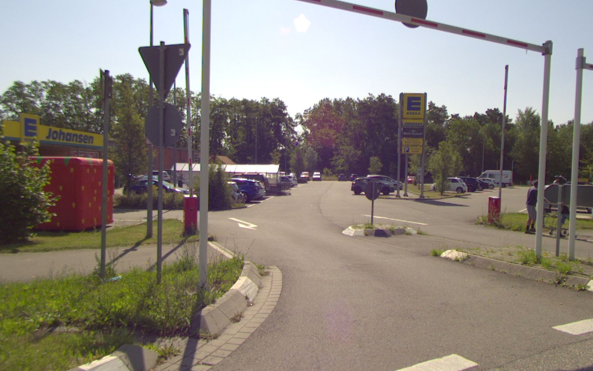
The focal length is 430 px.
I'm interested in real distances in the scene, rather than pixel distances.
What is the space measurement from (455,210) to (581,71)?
1574 cm

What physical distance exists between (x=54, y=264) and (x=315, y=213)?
14.5m

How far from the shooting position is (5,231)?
33.0ft

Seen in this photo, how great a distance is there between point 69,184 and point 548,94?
41.4ft

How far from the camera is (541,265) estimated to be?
7.43 m

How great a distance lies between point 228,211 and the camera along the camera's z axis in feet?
72.4

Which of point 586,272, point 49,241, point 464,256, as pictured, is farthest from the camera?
point 49,241

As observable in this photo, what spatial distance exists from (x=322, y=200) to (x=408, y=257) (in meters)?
22.1

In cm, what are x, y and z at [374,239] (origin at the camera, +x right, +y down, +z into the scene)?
(210, 140, 1161)

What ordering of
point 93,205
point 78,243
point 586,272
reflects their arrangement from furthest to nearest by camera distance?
point 93,205
point 78,243
point 586,272

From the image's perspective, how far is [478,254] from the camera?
8465 mm

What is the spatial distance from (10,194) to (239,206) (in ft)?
50.1

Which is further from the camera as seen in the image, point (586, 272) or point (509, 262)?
point (509, 262)

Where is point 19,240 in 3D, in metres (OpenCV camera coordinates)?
(-6.57, 1.26, 10.30)

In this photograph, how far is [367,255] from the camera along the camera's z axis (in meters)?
8.89

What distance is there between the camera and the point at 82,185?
520 inches

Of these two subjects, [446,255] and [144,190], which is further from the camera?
[144,190]

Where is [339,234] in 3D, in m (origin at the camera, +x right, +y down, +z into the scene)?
(1.24, 1.37, 12.59)

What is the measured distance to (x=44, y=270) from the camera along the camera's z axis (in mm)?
6709

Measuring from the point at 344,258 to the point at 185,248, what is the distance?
354 centimetres

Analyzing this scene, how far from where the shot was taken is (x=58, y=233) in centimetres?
1198

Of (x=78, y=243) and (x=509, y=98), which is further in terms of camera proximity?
(x=509, y=98)

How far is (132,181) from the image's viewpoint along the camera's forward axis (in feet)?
83.9
